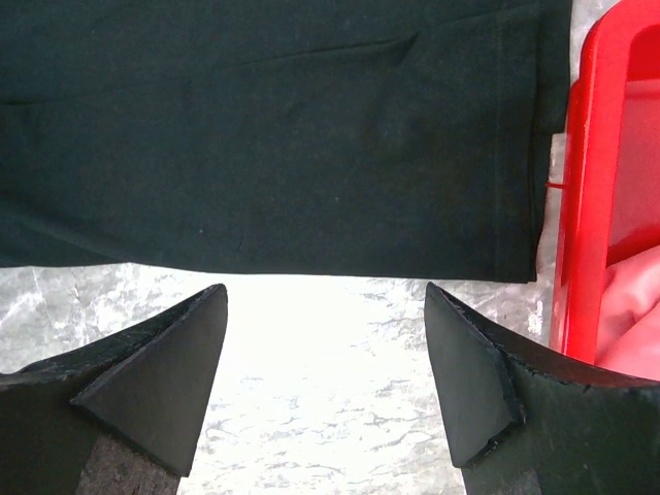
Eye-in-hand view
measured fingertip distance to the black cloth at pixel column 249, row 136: 0.16 m
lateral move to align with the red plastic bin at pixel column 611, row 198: 0.12 m right
